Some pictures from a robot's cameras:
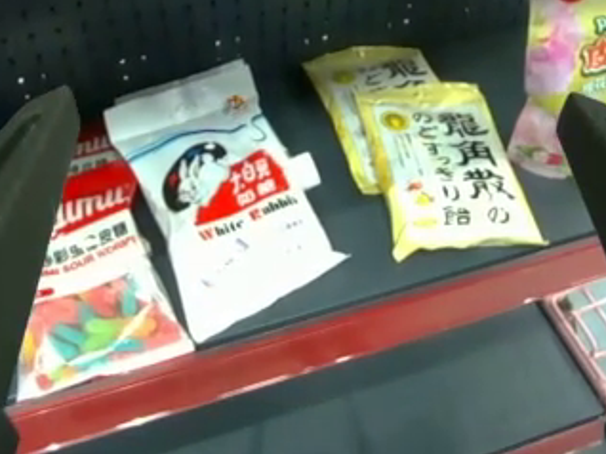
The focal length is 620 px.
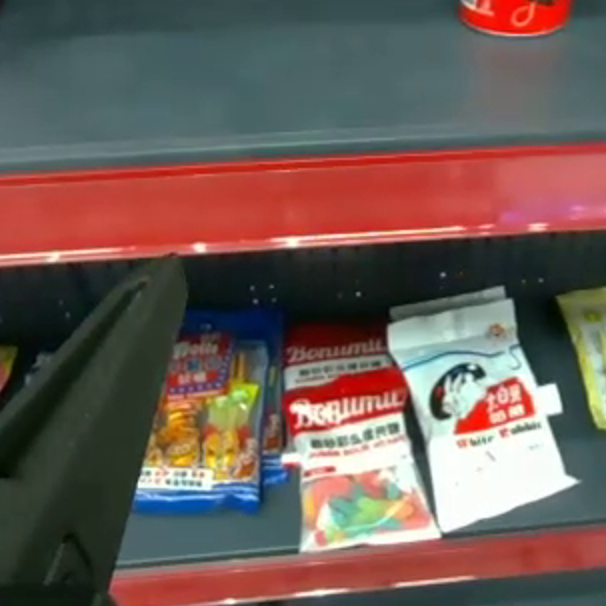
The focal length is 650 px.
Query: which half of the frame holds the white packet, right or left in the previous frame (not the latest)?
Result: Left
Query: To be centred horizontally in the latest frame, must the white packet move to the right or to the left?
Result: Left
